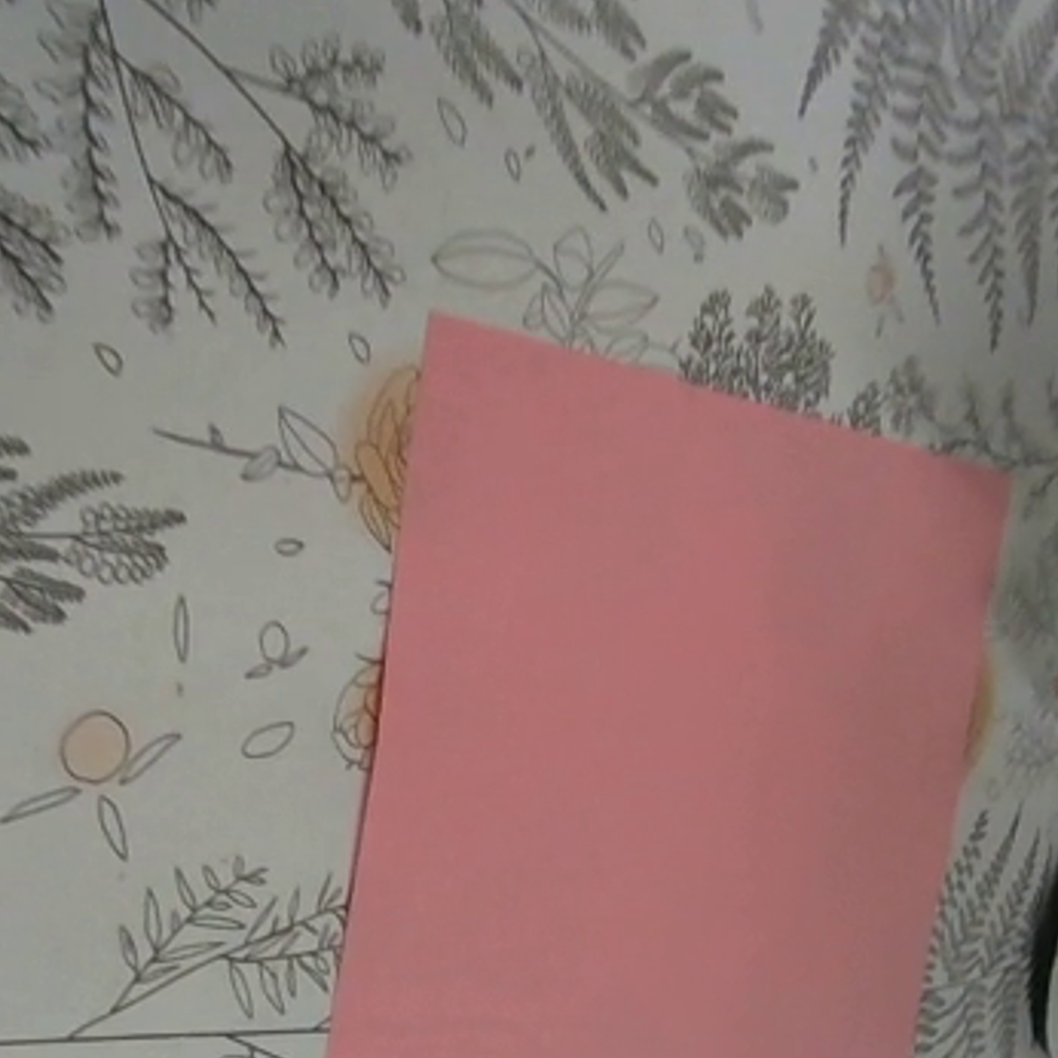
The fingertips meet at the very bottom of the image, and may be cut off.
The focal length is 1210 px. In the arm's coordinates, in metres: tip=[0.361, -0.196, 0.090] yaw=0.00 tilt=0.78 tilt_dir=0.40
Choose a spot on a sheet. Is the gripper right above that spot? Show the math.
Sheet: pixel (677, 821)
Where the gripper would land: (68, 787)
Offset right in the picture ~ 0.121 m
Offset up in the picture ~ -0.037 m
Picture right, in the arm's axes = (cos(yaw), sin(yaw)) = (cos(0.00), sin(0.00)) = (1.000, 0.000)
Picture up, in the arm's axes = (-sin(yaw), cos(yaw)) = (0.000, 1.000)
Move = offset right * picture right + offset up * picture up = 0.121 * (1.000, 0.000) + (-0.037) * (0.000, 1.000) = (0.121, -0.037) m
New position = tip + move = (0.361, -0.196) + (0.121, -0.037) = (0.482, -0.233) m
Length of the move = sqrt(0.121**2 + (-0.037)**2) = 0.127 m
Lined up (within 0.02 m)? 0.127 >= 0.02, so no
